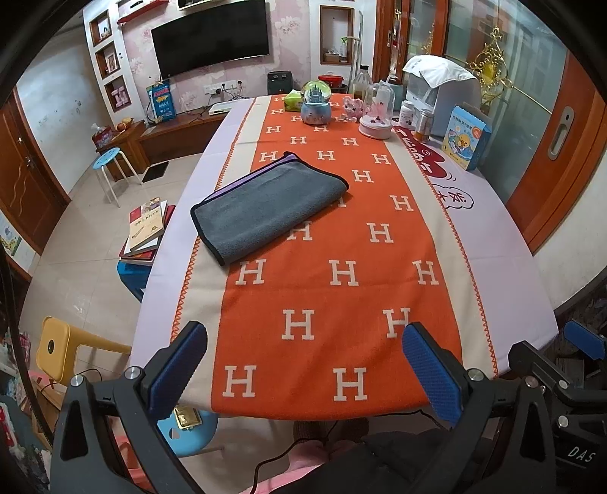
* **lens-to-surface at (386, 337) distance:** 309 millimetres
* **the snow globe near (316, 103) camera depth:** 624 millimetres
* **the surface at (437, 299) distance from viewpoint:** 338 millimetres
* **estimated depth of the orange H-pattern runner near (342, 273):** 372 millimetres
* **the blue carton near (465, 138) camera depth:** 505 millimetres
